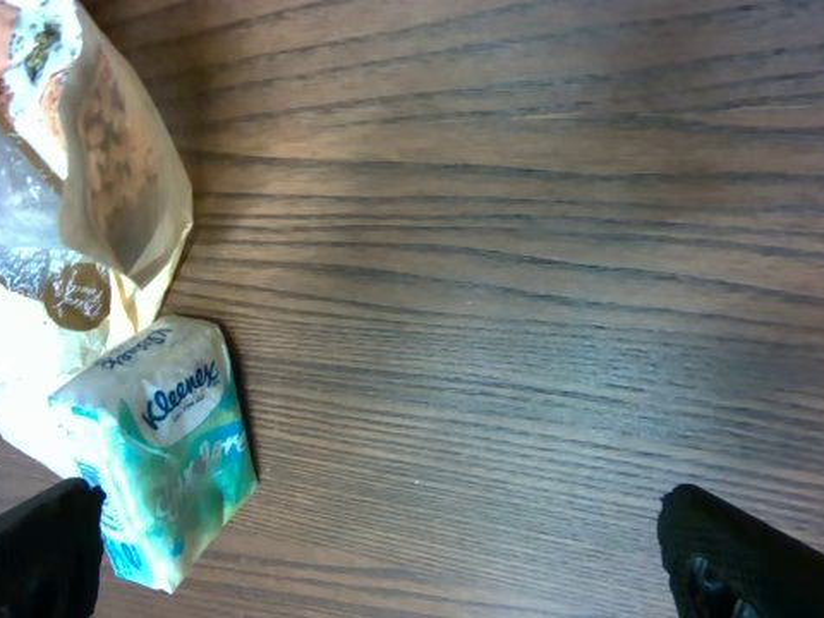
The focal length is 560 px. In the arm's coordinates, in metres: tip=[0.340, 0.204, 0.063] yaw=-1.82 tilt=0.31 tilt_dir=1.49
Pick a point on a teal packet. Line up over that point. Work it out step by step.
Teal packet: at (146, 409)
Going straight down, the gripper lands at: (473, 320)
Error right in the image ≈ -0.084 m
Error up in the image ≈ -0.022 m
Image right, in the arm's axes = (cos(yaw), sin(yaw)) = (cos(-1.82), sin(-1.82)) = (-0.247, -0.969)
Image up, in the arm's axes = (-sin(yaw), cos(yaw)) = (0.969, -0.247)
Move = error right × image right + error up × image up = -0.084 × (-0.247, -0.969) + (-0.022) × (0.969, -0.247) = (-0.001, 0.087) m
New position = tip + move = (0.340, 0.204) + (-0.001, 0.087) = (0.339, 0.291) m
Length of the move = √((-0.001)² + 0.087²) = 0.087 m
Lined up before the move (within 0.02 m)? 0.087 ≥ 0.02, so no
